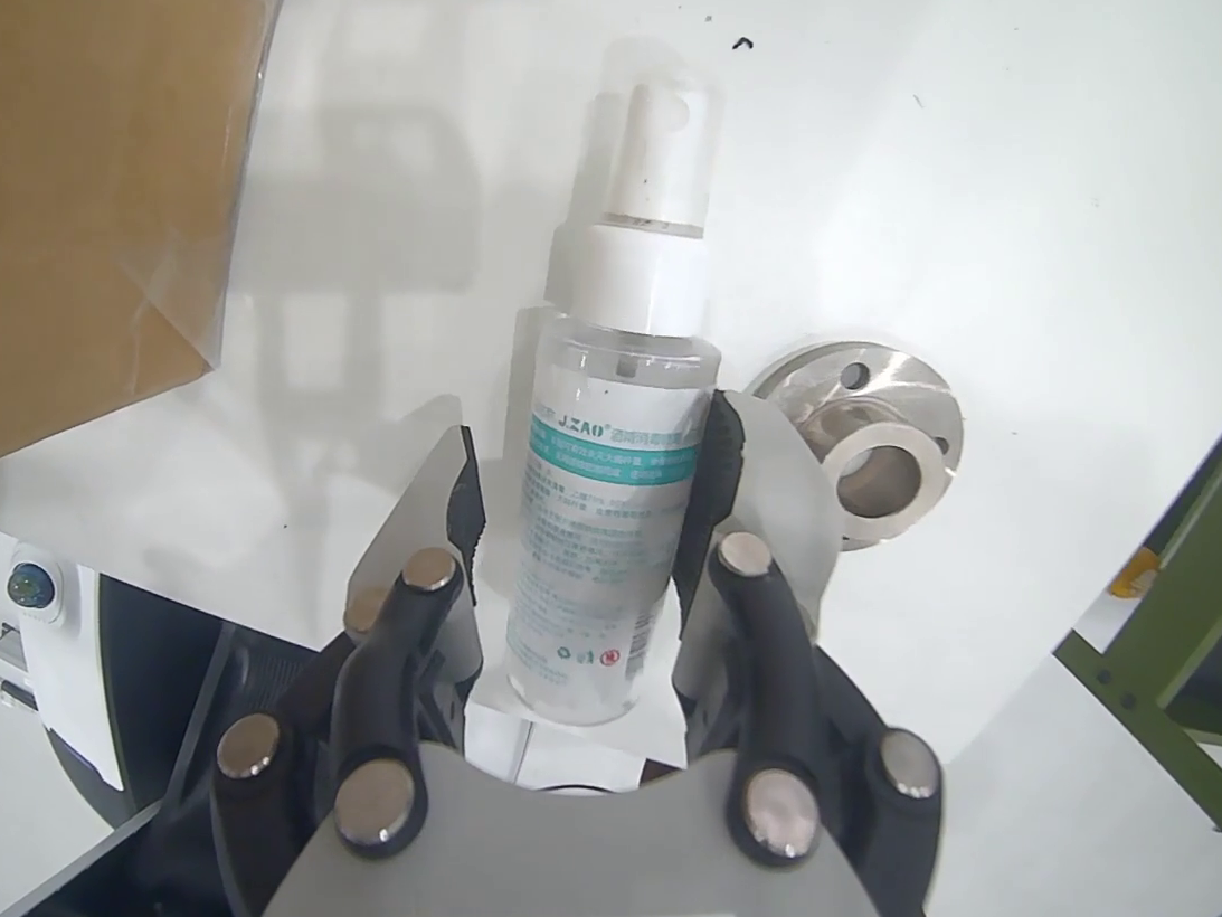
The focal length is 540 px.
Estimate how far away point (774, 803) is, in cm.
5.5
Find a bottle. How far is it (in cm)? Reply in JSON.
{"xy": [623, 371], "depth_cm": 10.3}
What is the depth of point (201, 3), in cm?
9.2
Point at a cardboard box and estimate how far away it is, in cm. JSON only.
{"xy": [66, 215], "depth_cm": 8.4}
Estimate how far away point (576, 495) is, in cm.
11.0
